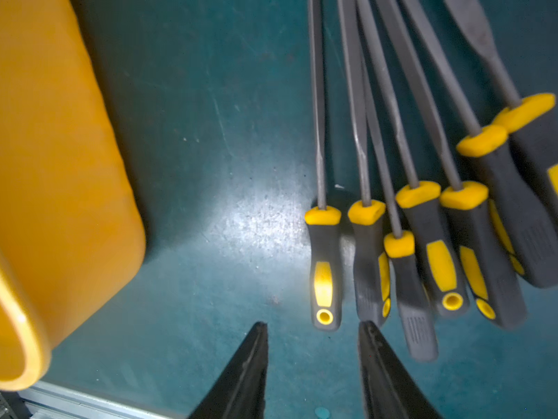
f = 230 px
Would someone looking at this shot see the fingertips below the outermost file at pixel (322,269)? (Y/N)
Y.
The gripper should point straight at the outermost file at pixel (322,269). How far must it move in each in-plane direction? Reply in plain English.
It needs 0.9 cm right and 1.3 cm up.
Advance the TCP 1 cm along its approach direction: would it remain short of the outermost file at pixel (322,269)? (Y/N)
Y
